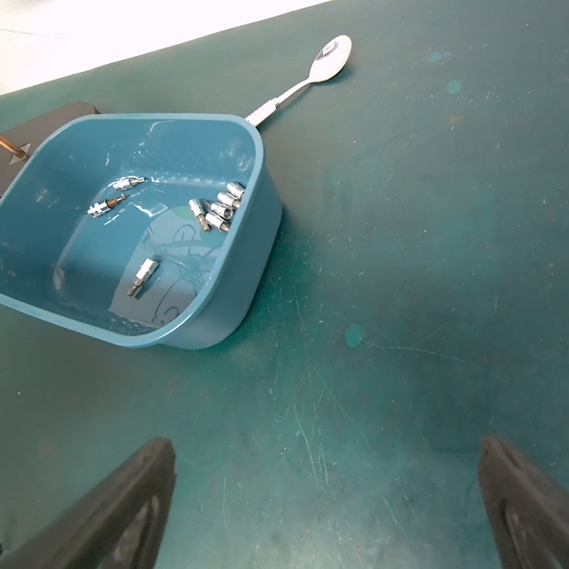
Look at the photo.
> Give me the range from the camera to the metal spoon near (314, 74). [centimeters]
Approx. 33.1 centimetres.
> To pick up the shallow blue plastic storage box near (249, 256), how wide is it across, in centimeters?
Approx. 17.1 centimetres.
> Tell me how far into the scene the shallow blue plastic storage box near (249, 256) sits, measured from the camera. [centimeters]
Approx. 22.4 centimetres.
